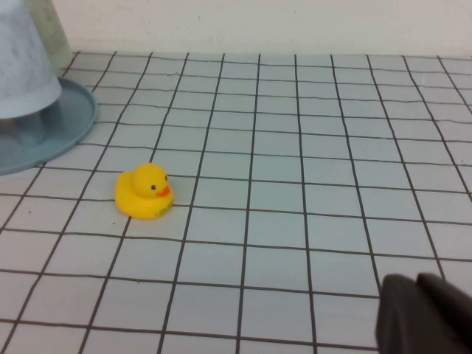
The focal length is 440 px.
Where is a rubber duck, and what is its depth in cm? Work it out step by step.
Position in the image: (143, 192)
Opposite edges: (116, 202), (169, 184)
Apparent span = √((169 - 116)² + (202 - 184)²) = 56 px
Actual span ≈ 4.3 cm
Depth = focal length · actual span / apparent span = 440 · 4.3 / 56 = 33.8 cm
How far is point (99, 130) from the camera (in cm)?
42.5
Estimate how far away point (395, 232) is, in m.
0.34
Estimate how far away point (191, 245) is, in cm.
32.4
